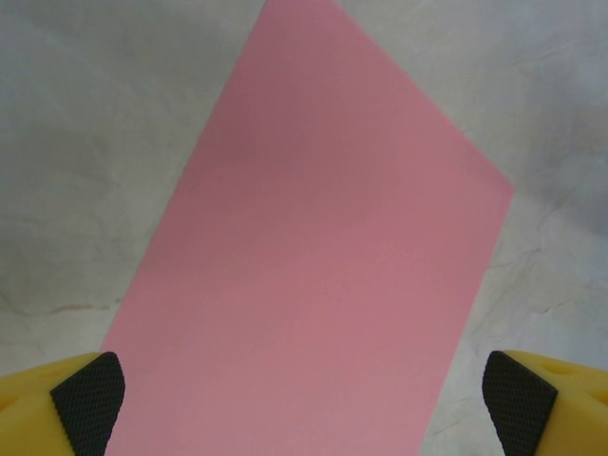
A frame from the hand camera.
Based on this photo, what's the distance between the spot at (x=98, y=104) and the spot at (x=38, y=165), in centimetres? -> The actual distance between the spot at (x=98, y=104) and the spot at (x=38, y=165) is close to 2.4 cm.
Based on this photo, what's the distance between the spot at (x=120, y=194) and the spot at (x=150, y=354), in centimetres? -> The actual distance between the spot at (x=120, y=194) and the spot at (x=150, y=354) is close to 5.5 cm.
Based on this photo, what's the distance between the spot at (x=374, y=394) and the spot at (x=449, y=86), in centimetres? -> The actual distance between the spot at (x=374, y=394) and the spot at (x=449, y=86) is close to 16.3 cm.
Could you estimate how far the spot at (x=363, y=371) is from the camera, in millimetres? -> The spot at (x=363, y=371) has a depth from the camera of 184 mm.
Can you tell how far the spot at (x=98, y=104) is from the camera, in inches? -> The estimated depth of the spot at (x=98, y=104) from the camera is 4.3 in.
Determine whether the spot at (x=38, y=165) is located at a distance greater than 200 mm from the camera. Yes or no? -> No.
